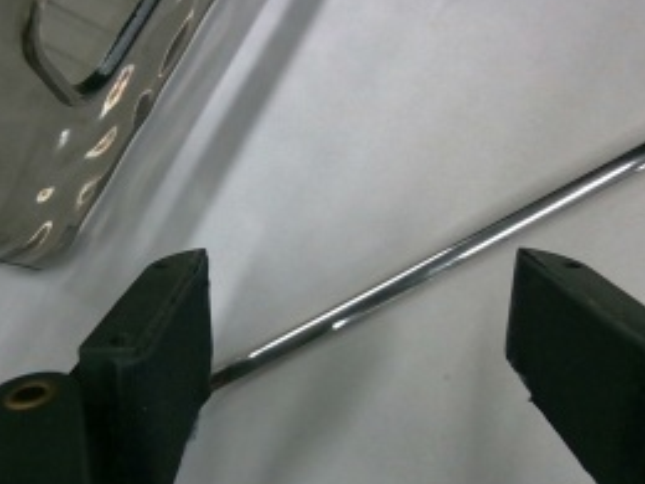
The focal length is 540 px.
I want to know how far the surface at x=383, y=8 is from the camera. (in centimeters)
14.5 cm
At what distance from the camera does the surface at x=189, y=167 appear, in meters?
0.133 m
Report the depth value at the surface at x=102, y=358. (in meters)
0.064 m
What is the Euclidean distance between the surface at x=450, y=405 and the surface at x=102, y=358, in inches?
3.6 in
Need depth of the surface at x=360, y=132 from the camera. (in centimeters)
13.9 cm
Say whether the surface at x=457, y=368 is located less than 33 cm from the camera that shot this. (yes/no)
yes
